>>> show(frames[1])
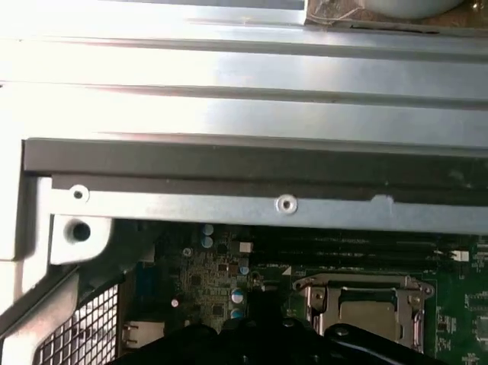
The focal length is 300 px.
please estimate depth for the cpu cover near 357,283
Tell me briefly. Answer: 217 millimeters, roughly.
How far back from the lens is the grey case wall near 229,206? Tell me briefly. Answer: Roughly 73 millimeters from the viewpoint.
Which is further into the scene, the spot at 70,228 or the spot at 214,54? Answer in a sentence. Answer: My answer is the spot at 214,54.
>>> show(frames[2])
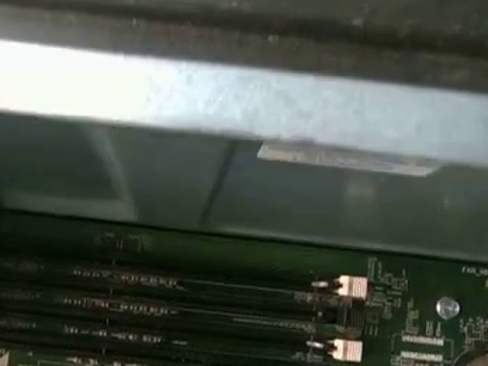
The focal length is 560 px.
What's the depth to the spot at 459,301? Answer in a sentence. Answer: That's 206 millimeters.
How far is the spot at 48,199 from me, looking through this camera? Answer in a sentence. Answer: I'd estimate 171 millimeters.
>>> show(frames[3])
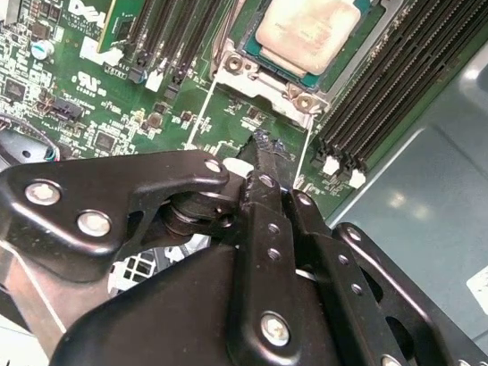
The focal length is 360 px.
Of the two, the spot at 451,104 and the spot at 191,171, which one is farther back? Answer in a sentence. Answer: I'd go with the spot at 451,104.
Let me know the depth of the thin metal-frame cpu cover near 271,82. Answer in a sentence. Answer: I'd estimate 198 millimeters.
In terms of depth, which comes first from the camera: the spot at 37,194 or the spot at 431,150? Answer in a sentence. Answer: The spot at 37,194 is nearer.
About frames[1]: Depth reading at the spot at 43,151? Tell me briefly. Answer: Roughly 72 millimeters from the viewpoint.
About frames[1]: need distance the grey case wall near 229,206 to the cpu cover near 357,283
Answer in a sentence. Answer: That's roughly 180 millimeters.
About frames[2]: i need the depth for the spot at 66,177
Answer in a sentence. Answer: It's roughly 144 millimeters from the lens.
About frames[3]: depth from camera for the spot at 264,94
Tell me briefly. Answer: Approximately 196 millimeters.
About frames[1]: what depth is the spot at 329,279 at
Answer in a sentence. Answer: It's 218 millimeters away.
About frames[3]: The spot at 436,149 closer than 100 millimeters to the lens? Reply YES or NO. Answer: NO
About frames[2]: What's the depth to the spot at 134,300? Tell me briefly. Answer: 189 millimeters.
